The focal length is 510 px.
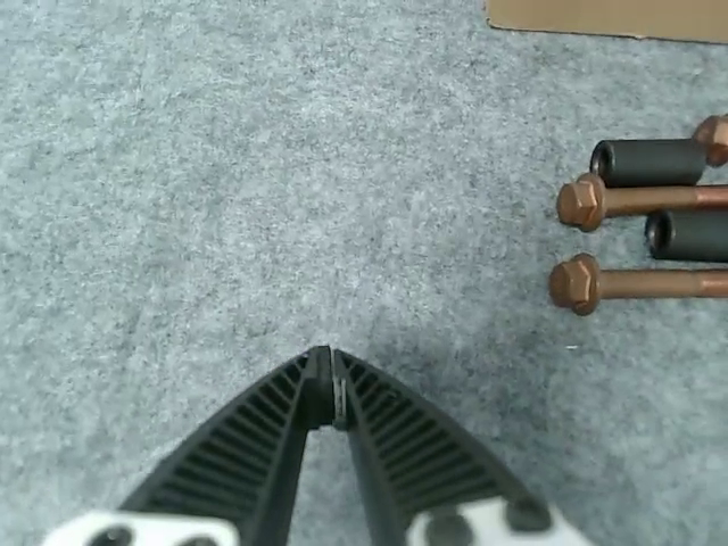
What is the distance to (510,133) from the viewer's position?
20.8 cm

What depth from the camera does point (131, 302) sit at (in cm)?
18.0

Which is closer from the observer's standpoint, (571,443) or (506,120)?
(571,443)

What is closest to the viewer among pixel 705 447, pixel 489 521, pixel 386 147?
pixel 489 521

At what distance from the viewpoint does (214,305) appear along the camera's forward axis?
0.179m

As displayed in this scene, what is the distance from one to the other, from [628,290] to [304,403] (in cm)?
11.7

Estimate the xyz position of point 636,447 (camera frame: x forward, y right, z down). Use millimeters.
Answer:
(160, 85, 54)

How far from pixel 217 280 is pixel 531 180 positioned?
12.4 cm

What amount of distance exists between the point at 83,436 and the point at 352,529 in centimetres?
8.9

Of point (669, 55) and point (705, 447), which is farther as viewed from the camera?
point (669, 55)

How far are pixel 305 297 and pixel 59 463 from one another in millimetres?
91

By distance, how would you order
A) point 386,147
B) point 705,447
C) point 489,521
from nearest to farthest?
point 489,521 → point 705,447 → point 386,147

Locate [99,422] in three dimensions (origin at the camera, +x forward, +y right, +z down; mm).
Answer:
(164, -83, 47)

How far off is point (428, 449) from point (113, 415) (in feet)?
0.384

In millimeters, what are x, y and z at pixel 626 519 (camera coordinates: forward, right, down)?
(152, 78, 72)

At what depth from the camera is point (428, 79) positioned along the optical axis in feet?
0.723

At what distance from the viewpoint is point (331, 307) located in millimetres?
179

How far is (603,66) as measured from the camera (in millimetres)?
223

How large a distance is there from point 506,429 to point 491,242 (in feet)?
0.216

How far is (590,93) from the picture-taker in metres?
0.216

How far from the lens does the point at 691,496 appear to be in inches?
6.06

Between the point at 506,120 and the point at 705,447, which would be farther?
the point at 506,120

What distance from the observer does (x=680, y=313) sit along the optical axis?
0.581 ft
